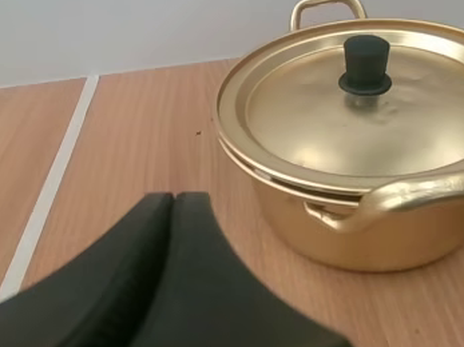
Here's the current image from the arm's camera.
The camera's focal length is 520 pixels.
the black knob camera range ... 11 inches
